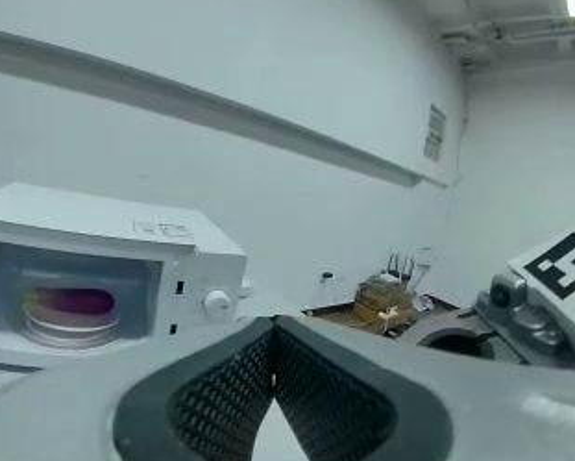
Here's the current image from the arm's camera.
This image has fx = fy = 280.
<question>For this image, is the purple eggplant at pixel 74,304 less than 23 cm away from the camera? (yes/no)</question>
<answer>no</answer>
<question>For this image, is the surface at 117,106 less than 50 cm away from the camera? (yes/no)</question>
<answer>no</answer>
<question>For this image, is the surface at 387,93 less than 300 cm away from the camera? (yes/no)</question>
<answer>yes</answer>
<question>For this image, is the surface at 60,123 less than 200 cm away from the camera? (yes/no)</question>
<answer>yes</answer>
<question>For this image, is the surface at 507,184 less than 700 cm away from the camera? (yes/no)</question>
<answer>yes</answer>
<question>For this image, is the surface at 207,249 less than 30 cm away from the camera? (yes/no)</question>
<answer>no</answer>
